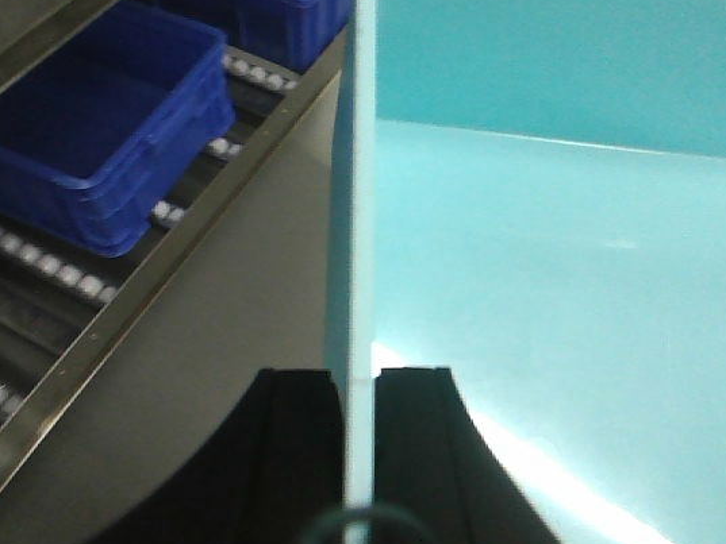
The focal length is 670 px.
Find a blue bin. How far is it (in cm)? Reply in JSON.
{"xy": [138, 88], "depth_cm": 106.4}
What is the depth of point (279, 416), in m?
0.093
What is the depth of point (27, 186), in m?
0.827
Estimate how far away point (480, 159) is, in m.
0.237
